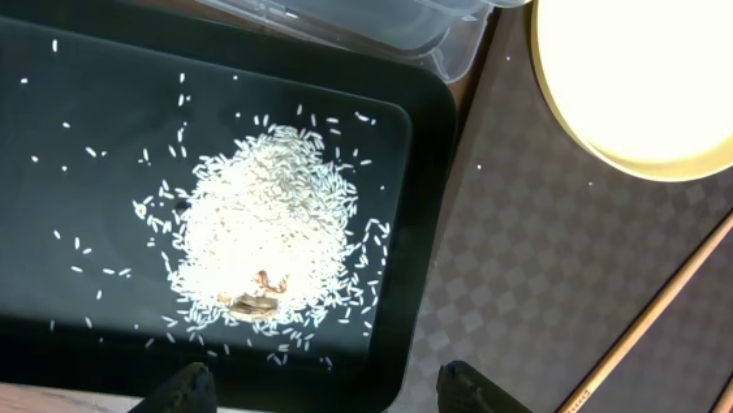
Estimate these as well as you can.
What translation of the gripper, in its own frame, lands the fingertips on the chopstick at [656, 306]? Right 225 mm; down 95 mm; forward 163 mm.
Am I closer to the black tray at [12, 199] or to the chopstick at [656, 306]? The black tray.
